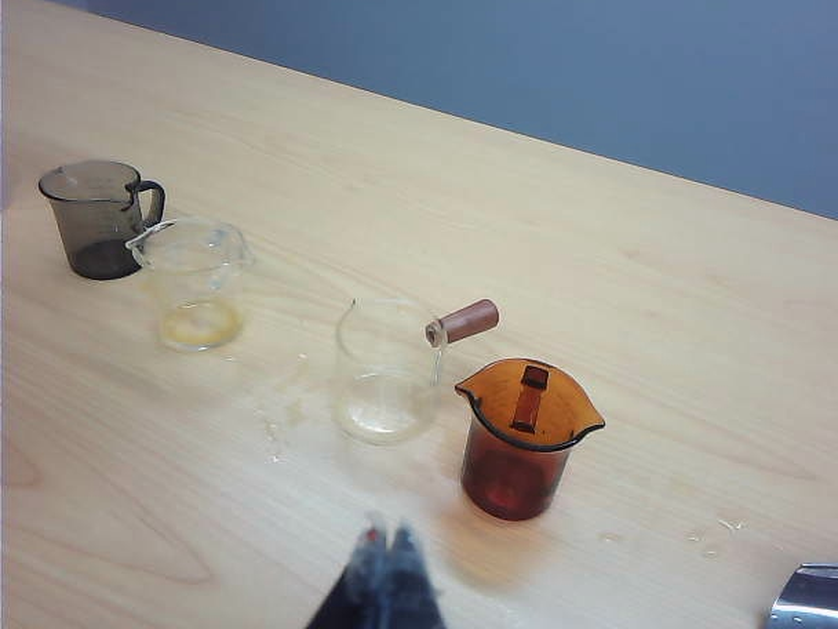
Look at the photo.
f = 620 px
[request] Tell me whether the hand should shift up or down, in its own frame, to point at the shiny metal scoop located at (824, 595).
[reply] Down
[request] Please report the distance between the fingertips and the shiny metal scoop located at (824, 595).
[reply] About 26.7 centimetres
